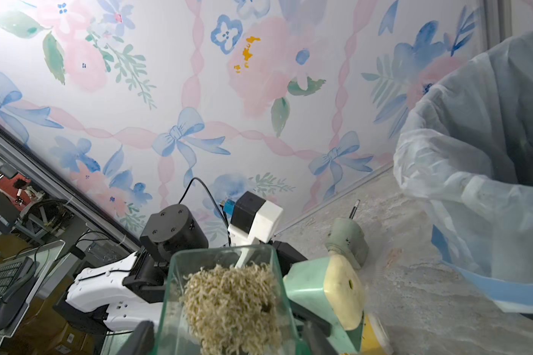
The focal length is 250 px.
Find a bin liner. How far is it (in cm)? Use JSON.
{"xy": [502, 159], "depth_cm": 33.4}
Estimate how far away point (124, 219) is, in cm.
74.3
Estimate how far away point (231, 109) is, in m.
0.59
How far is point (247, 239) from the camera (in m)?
0.27
